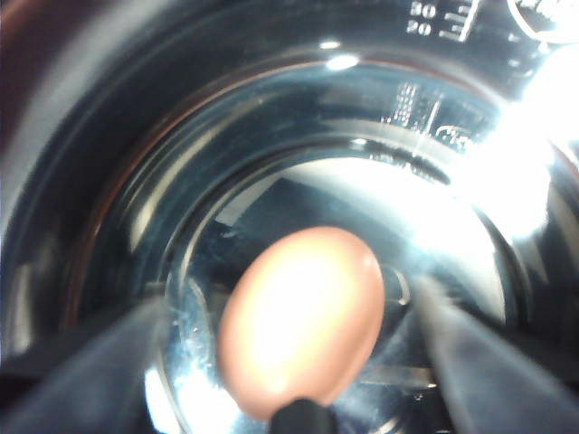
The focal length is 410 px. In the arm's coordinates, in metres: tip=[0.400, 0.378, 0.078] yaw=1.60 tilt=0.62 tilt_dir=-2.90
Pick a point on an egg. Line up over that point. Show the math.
Egg: at (303, 320)
Going straight down, the gripper lands at: (296, 294)
Offset right in the image ≈ 0.007 m
Offset up in the image ≈ -0.007 m
Image right, in the arm's axes = (cos(yaw), sin(yaw)) = (cos(1.60), sin(1.60)) = (-0.029, 1.000)
Image up, in the arm's axes = (-sin(yaw), cos(yaw)) = (-1.000, -0.029)
Move = offset right × image right + offset up × image up = 0.007 × (-0.029, 1.000) + (-0.007) × (-1.000, -0.029) = (0.007, 0.007) m
Goal = tip + move = (0.400, 0.378) + (0.007, 0.007) = (0.407, 0.385) m
Distance to move = √(0.007² + 0.007²) = 0.010 m
Lined up to begin with (within 0.02 m)? 0.010 < 0.02, so yes
